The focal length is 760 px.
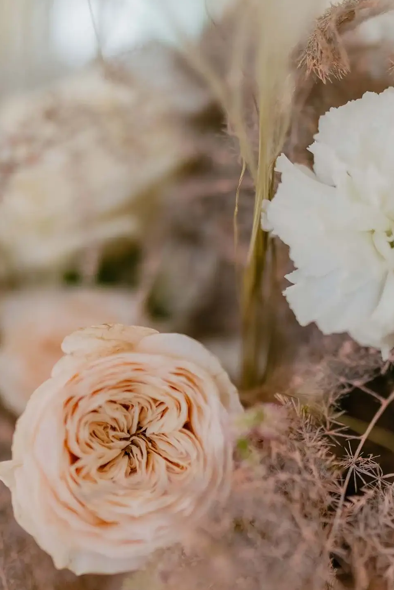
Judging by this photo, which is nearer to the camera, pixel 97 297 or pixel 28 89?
pixel 97 297

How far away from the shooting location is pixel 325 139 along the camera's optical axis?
271mm

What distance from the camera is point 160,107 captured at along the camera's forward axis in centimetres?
45

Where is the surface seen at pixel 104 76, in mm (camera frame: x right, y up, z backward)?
(-50, 121, -425)

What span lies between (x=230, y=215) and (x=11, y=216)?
5.2 inches

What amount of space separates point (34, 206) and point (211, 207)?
10cm

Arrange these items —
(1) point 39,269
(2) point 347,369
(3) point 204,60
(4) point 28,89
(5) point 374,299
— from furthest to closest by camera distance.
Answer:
(4) point 28,89 → (1) point 39,269 → (3) point 204,60 → (2) point 347,369 → (5) point 374,299

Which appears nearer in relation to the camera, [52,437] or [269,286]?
[52,437]

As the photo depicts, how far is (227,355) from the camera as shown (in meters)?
0.43

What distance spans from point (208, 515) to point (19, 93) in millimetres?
416

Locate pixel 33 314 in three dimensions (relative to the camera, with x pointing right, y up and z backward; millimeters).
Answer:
(-91, -11, -432)

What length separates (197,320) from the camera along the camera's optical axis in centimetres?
46

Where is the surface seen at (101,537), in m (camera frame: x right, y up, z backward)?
(-0.03, -0.09, -0.28)

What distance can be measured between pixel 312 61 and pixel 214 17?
0.50ft

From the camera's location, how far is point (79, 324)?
422mm

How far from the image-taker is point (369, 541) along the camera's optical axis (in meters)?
0.27

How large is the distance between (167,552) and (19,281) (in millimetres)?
252

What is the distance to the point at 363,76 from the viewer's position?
36cm

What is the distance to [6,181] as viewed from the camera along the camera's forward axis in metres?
0.39

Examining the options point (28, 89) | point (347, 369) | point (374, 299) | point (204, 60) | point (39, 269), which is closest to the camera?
point (374, 299)

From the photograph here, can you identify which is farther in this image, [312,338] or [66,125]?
[66,125]

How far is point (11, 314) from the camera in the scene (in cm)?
44

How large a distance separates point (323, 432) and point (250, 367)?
3.3 inches
